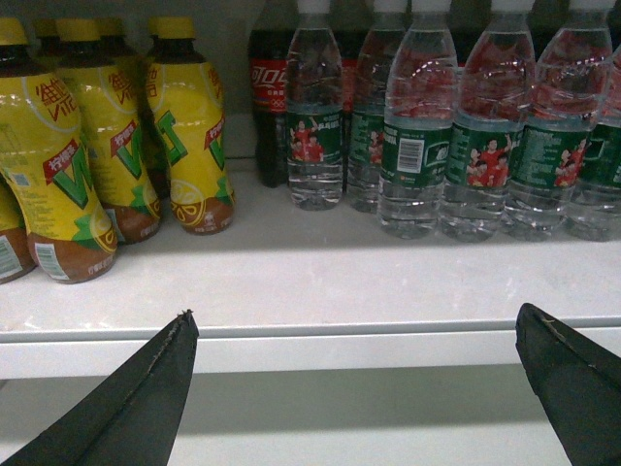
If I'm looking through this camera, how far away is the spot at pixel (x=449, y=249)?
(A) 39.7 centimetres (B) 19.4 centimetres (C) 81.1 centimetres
A
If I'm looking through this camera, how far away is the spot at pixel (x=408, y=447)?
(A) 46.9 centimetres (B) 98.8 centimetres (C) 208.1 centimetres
A
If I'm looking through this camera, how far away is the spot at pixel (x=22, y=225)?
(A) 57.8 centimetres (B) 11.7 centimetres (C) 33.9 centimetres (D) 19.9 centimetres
C
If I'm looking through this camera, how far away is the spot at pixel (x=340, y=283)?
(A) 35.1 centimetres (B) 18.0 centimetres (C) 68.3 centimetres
A
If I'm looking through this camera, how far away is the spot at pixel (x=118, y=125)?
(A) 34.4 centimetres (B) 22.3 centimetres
A
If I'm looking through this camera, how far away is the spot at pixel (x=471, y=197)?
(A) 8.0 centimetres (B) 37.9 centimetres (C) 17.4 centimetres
B
